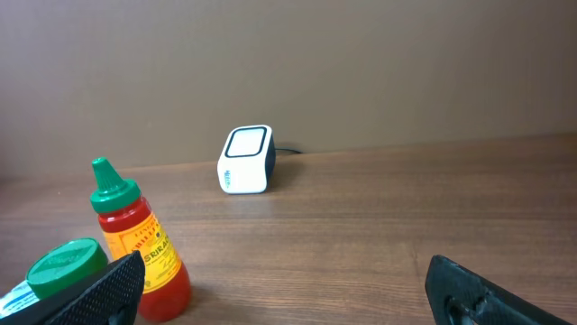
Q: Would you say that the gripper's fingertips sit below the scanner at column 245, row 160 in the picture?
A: yes
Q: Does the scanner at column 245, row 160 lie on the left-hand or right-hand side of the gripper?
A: left
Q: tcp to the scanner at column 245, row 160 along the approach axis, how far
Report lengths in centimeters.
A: 39.2
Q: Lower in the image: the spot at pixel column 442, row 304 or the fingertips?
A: the spot at pixel column 442, row 304
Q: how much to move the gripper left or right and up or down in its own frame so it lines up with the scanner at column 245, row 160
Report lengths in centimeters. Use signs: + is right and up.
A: (-7.2, -13.8)
